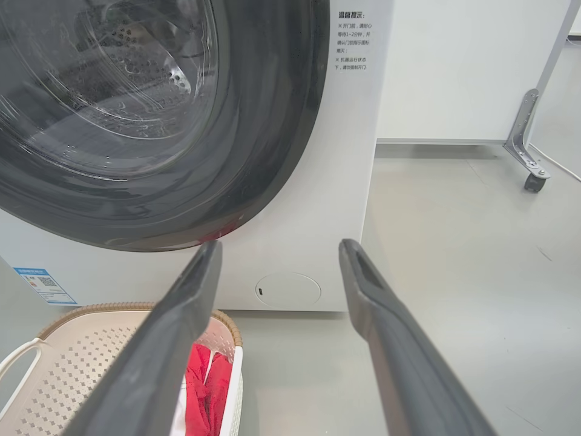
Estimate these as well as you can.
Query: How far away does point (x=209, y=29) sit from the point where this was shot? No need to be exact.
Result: 24 cm.
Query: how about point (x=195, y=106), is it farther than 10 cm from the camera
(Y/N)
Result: Y.
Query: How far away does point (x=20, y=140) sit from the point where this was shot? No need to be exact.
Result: 32 cm.
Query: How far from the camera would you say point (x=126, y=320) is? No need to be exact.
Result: 40 cm.
